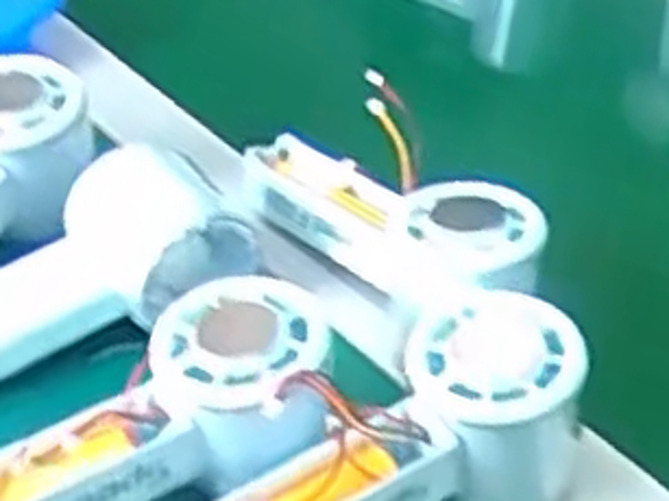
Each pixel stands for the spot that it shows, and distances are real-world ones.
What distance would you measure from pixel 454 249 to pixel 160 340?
110 millimetres

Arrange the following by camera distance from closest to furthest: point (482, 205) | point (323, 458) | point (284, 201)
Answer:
1. point (323, 458)
2. point (482, 205)
3. point (284, 201)

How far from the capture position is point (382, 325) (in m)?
0.540

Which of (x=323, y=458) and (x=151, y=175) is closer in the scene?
(x=323, y=458)

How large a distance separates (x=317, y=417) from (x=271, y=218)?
150 mm

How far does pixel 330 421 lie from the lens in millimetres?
443

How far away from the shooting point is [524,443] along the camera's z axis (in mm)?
428

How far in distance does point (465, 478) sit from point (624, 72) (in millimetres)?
524

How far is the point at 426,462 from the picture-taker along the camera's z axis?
0.425 m

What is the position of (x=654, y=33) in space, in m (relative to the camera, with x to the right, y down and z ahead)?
(0.204, -0.138, 0.851)

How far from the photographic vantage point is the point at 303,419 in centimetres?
44.2

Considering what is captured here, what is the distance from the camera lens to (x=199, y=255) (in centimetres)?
52.0

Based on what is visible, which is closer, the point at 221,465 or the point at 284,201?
the point at 221,465

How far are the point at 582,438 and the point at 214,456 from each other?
136 millimetres

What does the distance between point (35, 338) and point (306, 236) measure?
116 millimetres

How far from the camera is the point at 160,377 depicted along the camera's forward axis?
17.57 inches

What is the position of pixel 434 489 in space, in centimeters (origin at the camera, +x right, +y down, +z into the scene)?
(3.2, 7.7, 43.1)

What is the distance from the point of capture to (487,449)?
0.429m

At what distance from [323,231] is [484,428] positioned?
0.152m

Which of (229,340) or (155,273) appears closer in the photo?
(229,340)

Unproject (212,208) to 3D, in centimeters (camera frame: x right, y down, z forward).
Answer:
(-4.6, -1.6, 51.7)

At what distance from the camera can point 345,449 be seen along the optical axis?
0.436 m

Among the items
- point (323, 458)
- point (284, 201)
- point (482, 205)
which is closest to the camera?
point (323, 458)
